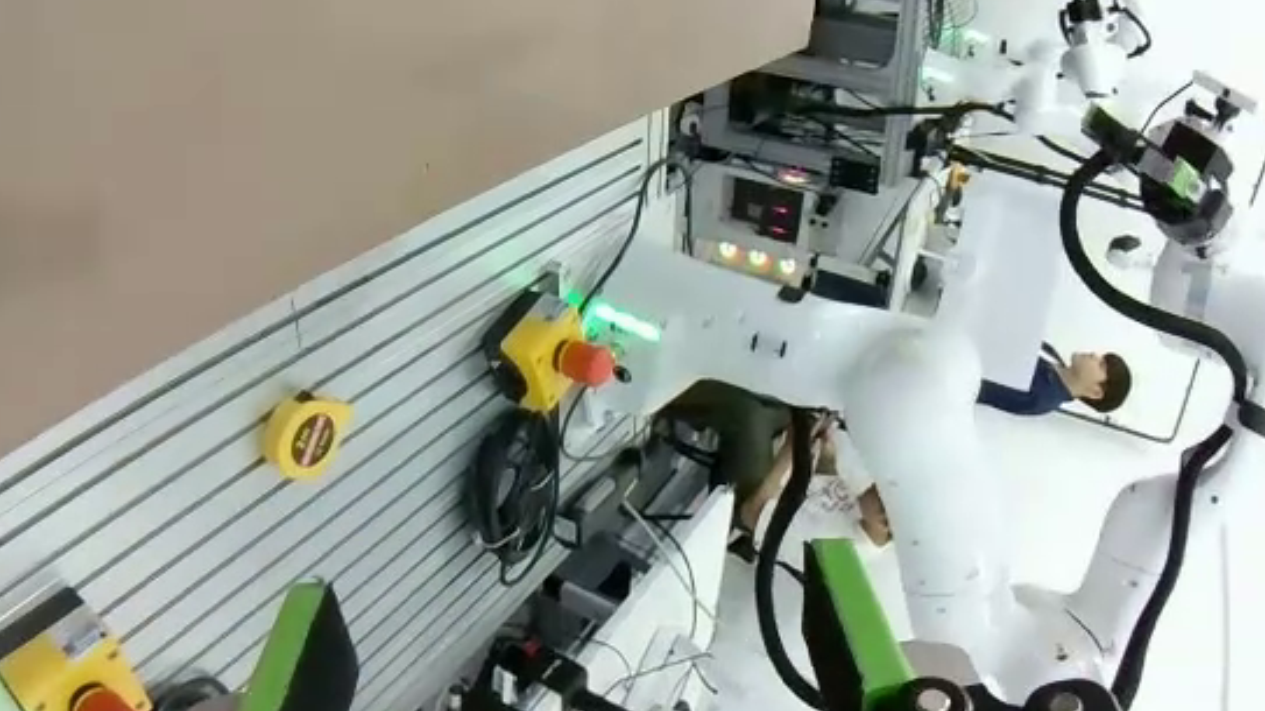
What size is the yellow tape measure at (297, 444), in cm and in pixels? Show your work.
Physical size ≈ 6.1 cm
Edges: (284, 476), (319, 394)
Size in the image = √((319 − 284)² + (476 − 394)²) = 89 px
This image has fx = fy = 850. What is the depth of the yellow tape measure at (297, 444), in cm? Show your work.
Depth = focal length × physical size ÷ size in the image = 850 × 6.1 ÷ 89 = 58.3 cm
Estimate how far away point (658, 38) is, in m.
0.570
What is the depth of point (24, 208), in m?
0.242
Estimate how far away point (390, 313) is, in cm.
63.6
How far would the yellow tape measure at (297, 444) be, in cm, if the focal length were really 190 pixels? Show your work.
Depth = focal length × physical size ÷ size in the image = 190 × 6.1 ÷ 89 = 13.0 cm
